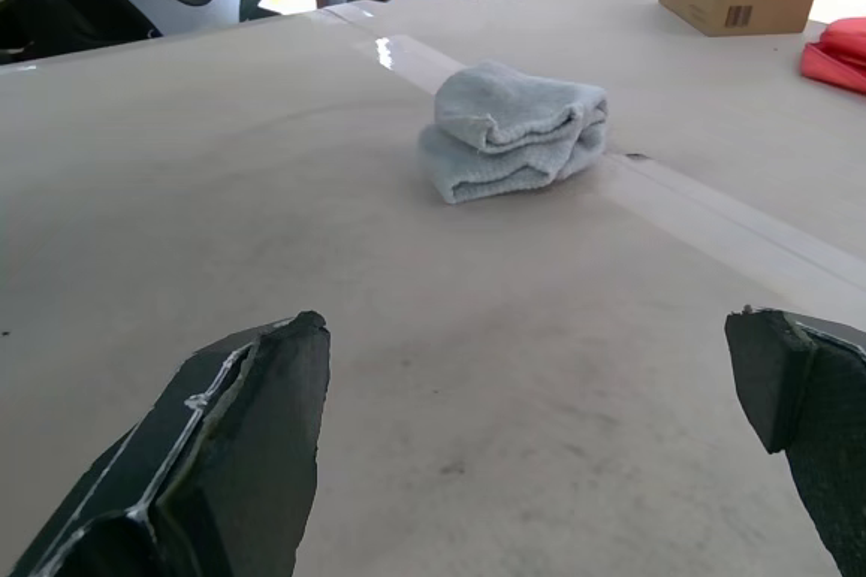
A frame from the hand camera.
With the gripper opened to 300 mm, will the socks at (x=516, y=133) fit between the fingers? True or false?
True

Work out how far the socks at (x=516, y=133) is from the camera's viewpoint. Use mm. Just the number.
315

